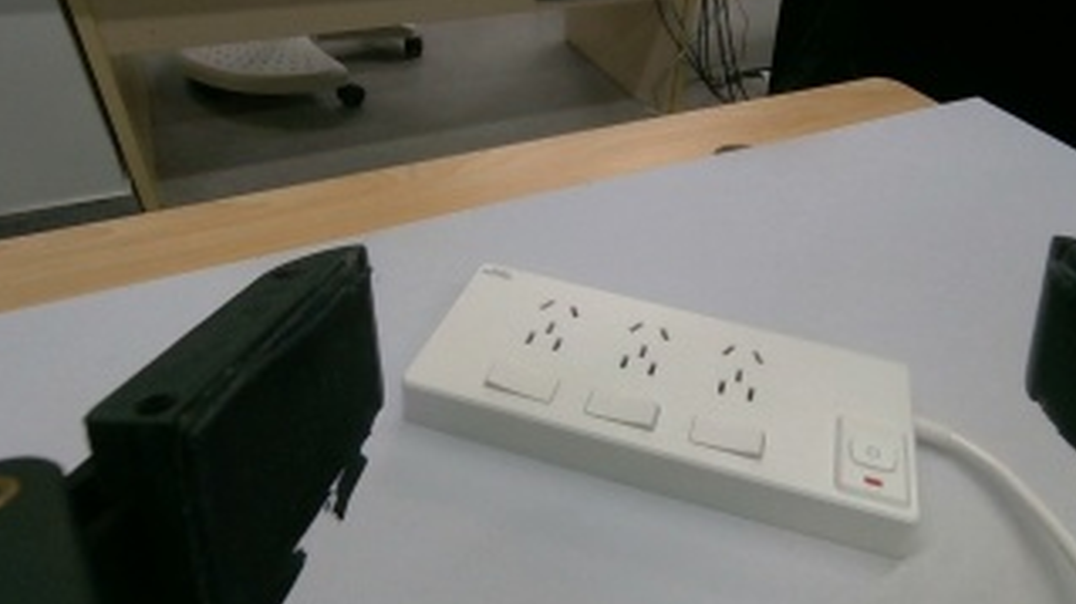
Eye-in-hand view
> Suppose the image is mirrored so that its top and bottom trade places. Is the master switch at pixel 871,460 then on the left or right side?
right
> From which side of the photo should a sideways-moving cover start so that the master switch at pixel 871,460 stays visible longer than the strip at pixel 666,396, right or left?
left
